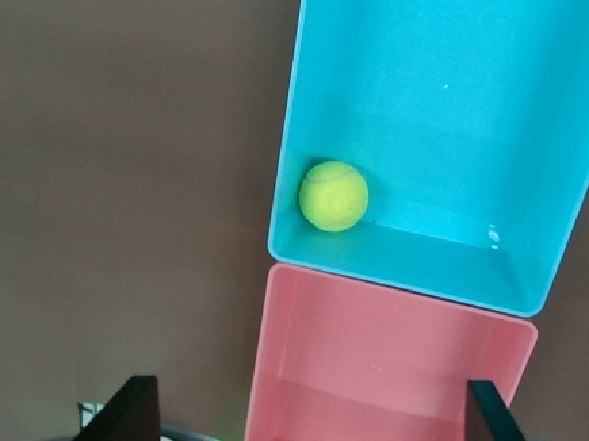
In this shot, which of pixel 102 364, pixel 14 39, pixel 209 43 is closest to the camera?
pixel 209 43

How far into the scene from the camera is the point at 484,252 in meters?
0.517

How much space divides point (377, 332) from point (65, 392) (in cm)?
43.5

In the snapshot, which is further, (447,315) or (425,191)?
(447,315)

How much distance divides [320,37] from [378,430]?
1.552 feet

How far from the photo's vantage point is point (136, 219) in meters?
0.606

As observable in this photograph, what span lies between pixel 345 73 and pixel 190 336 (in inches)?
14.45

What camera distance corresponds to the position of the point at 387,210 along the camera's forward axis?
1.754 feet

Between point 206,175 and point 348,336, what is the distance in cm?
24.1

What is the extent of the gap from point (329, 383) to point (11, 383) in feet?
1.437

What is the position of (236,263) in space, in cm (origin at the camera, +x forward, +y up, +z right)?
(60.0, -4.7, -6.4)

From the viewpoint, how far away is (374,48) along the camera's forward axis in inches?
18.69

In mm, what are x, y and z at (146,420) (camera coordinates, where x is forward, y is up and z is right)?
(150, -55, -40)

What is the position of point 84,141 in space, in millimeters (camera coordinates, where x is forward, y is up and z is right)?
(582, 85, -222)

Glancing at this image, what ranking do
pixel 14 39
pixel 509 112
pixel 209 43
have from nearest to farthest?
pixel 509 112, pixel 209 43, pixel 14 39

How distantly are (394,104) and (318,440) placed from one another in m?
0.436

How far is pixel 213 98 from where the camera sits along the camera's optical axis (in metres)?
0.530

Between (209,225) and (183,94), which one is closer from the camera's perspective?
(183,94)

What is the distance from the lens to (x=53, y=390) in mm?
742

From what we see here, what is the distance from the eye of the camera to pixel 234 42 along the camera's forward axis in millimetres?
503

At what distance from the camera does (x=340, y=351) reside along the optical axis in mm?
614

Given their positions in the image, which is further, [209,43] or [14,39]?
[14,39]

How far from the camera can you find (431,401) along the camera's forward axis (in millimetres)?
613
